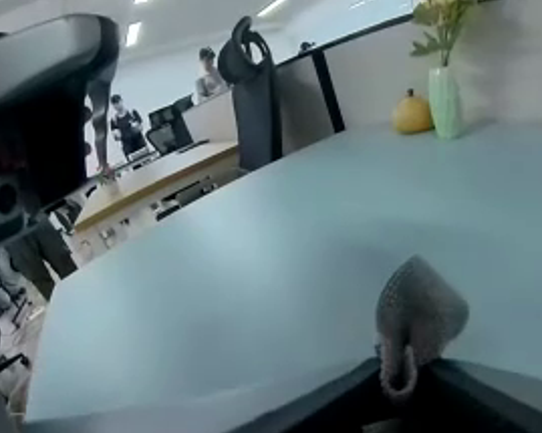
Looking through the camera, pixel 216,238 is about forty-six centimetres away.
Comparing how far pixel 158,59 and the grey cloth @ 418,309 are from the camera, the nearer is the grey cloth @ 418,309.
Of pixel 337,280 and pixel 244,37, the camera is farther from pixel 244,37.
